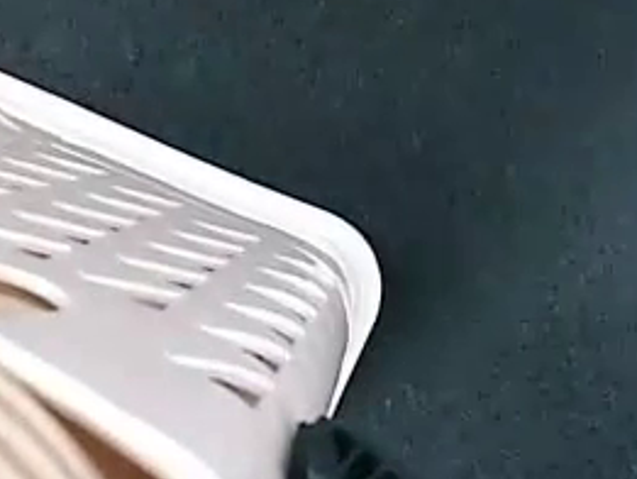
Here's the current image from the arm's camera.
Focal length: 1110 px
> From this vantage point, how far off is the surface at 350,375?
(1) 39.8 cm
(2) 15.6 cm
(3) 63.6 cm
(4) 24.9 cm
(4) 24.9 cm
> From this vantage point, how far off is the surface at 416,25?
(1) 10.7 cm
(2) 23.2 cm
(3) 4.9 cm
(2) 23.2 cm
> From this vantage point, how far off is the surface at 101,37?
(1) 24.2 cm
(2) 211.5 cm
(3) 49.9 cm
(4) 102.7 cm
(1) 24.2 cm
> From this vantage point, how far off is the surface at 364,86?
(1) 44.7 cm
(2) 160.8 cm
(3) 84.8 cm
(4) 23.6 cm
(4) 23.6 cm
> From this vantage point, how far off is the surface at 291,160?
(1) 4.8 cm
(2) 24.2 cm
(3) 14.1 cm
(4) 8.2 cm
(2) 24.2 cm
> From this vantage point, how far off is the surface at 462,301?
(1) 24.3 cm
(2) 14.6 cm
(1) 24.3 cm
